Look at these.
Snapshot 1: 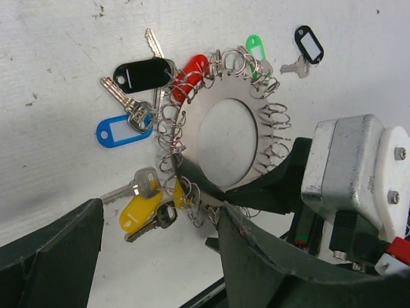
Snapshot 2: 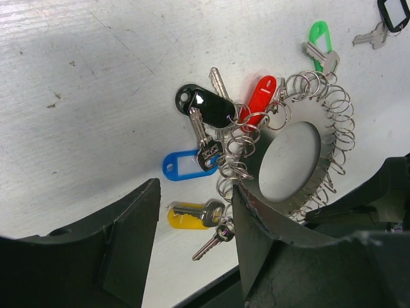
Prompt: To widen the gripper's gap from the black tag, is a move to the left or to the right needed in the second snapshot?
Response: Left

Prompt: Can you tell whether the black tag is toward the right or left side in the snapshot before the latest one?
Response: Left

